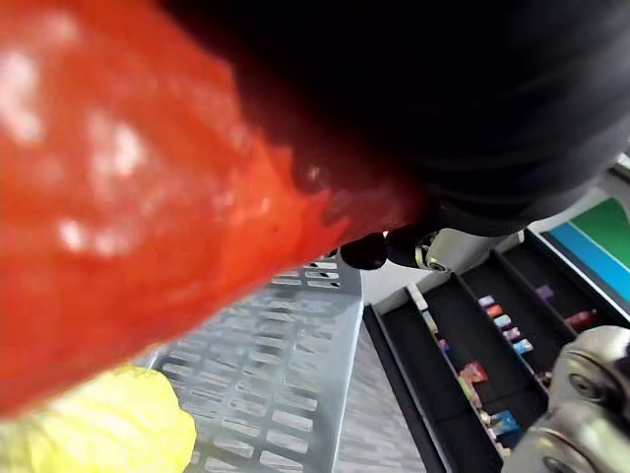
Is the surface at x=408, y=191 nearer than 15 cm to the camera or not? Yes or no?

Yes.

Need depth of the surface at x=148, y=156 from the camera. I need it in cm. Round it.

About 5 cm.

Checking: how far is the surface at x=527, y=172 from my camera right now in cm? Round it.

About 7 cm.

